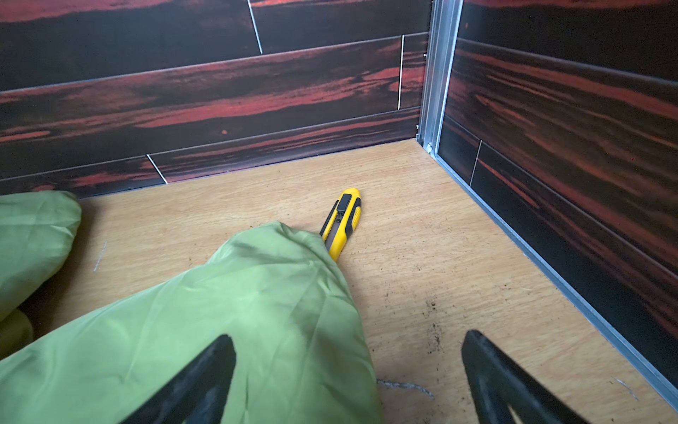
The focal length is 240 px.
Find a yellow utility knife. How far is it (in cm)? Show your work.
Position in the image: (342, 219)
Endpoints: (328, 215), (354, 229)
Size in pixels = sqrt((354 - 328)**2 + (229 - 215)**2) = 30 px
Physical size ~ 3.5 cm
Depth = focal length * physical size / size in pixels = 240 * 3.5 / 30 = 28.0 cm
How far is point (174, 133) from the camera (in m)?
0.389
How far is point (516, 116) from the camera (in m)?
0.285
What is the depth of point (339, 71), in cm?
39.0
